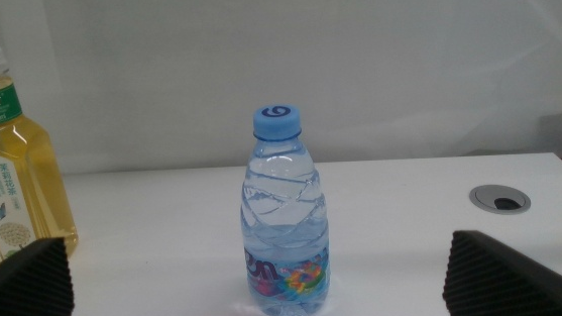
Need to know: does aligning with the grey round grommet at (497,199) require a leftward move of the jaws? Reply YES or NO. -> NO
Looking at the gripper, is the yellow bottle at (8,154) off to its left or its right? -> left
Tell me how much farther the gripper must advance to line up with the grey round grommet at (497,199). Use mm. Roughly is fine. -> roughly 332 millimeters
